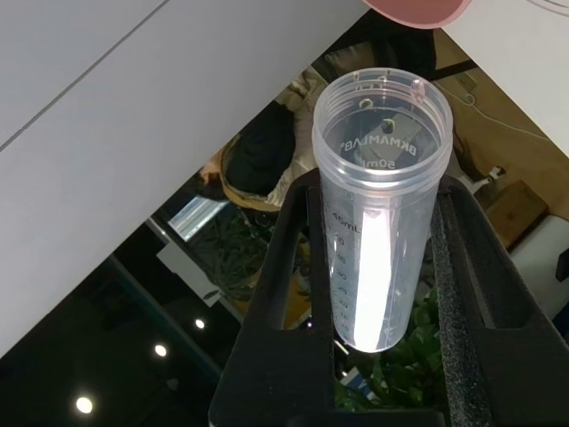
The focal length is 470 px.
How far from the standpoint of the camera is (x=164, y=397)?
3.38 m

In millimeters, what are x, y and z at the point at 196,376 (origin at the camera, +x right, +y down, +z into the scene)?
(-606, 1149, 3413)

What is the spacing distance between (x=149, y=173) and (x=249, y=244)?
2.55 meters

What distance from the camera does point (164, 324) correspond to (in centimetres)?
333.0

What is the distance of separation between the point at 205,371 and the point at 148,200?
293.4cm

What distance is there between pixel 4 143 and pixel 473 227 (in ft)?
1.37

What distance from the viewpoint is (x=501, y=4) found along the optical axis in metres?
0.30

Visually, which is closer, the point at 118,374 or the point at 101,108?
the point at 101,108

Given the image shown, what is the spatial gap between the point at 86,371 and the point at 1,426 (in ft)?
1.79

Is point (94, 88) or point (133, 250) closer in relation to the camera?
point (94, 88)

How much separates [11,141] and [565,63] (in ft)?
1.42

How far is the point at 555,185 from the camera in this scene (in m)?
2.04

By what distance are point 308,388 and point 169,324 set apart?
3.44 meters

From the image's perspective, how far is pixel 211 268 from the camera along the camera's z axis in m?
3.22

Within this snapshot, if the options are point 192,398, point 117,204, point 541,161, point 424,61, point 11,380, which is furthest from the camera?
point 192,398

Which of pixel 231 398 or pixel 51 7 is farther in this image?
pixel 51 7

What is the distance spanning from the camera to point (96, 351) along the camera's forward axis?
10.686 feet

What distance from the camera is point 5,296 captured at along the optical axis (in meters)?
0.64

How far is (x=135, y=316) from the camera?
3287 mm

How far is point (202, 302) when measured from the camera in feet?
11.01

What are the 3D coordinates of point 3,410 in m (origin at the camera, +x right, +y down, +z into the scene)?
(-1.723, 1.219, 3.132)

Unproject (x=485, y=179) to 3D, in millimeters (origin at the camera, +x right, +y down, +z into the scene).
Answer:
(1126, -191, 2479)

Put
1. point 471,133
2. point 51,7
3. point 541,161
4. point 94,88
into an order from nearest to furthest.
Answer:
point 51,7 → point 94,88 → point 541,161 → point 471,133
